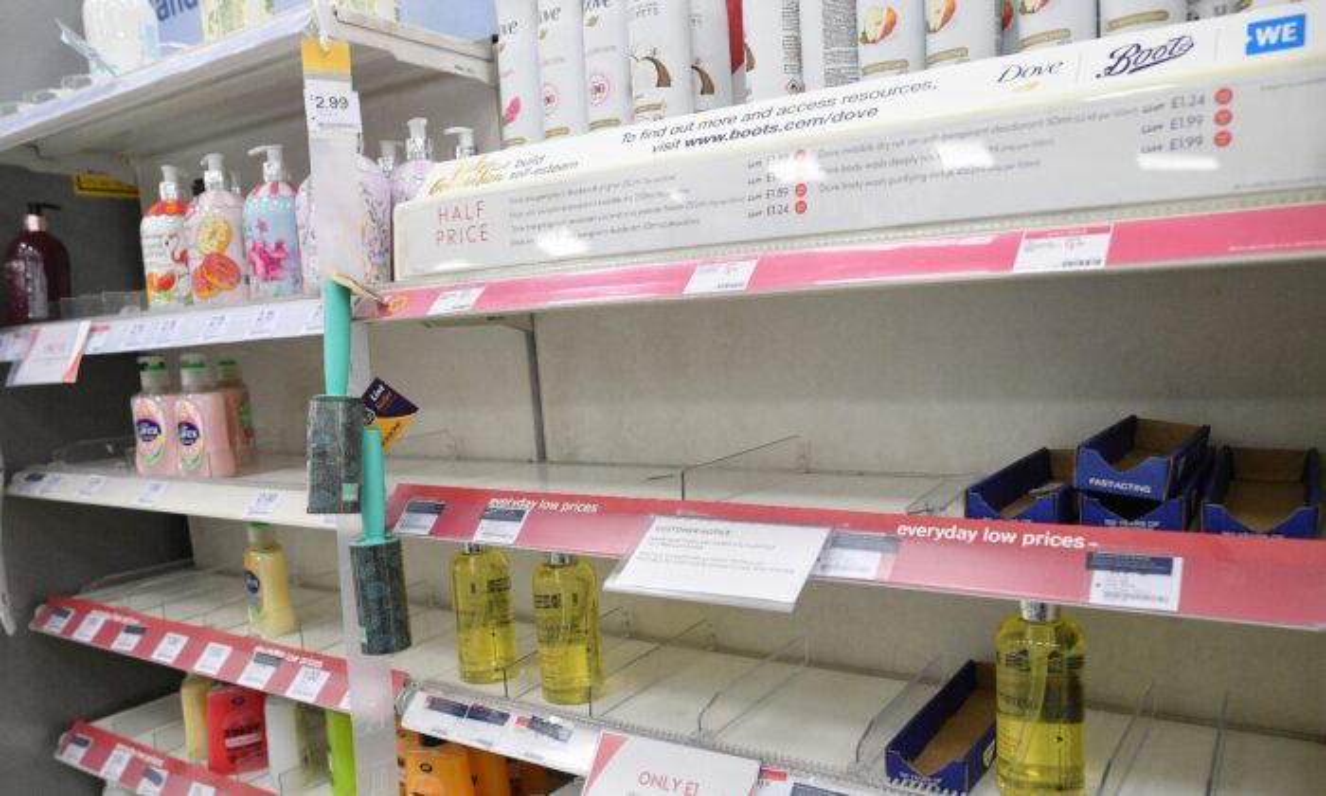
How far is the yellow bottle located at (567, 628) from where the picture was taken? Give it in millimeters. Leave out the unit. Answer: 1480
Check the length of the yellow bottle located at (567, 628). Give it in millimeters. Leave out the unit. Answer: 181
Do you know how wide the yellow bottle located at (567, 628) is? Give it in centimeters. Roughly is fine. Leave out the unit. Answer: 8
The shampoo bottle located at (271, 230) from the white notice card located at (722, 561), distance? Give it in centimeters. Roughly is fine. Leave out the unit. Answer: 83
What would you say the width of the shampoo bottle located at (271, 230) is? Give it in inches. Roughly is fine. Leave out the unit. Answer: 3
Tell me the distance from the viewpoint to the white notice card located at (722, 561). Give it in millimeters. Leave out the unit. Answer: 1188
